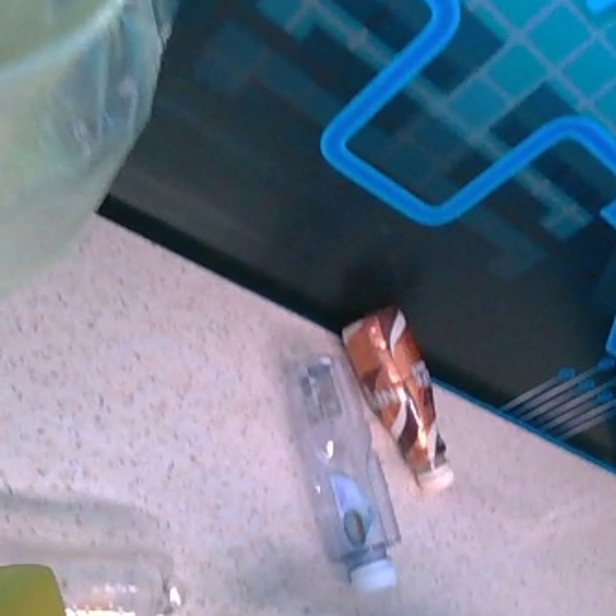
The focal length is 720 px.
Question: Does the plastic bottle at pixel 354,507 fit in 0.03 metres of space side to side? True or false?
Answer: false

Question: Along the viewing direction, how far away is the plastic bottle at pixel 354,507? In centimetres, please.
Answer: Roughly 52.1 centimetres from the viewpoint.

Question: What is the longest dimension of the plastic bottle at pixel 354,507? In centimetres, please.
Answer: It measures roughly 18.0 centimetres.

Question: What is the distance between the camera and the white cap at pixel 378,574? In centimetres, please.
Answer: Its depth is about 51.6 centimetres.

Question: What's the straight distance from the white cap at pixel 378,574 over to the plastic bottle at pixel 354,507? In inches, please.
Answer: It comes to 2.0 inches.

